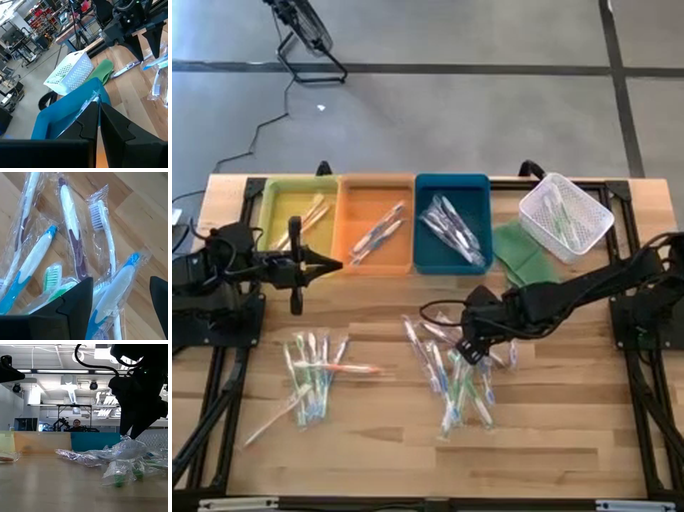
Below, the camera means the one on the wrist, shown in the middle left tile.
Query: does the spot at pixel x=121, y=238 exceed 6 cm in distance from the camera
[A] No [B] Yes
Result: B
Query: Give me the range from the camera to the blue-and-white brush at pixel x=114, y=290.
[A] 5.8 cm [B] 11.4 cm [C] 43.7 cm [D] 22.3 cm
Result: B
Query: What is the distance between the camera and the spot at pixel x=110, y=200?
[A] 32.6 cm [B] 15.1 cm
Result: B
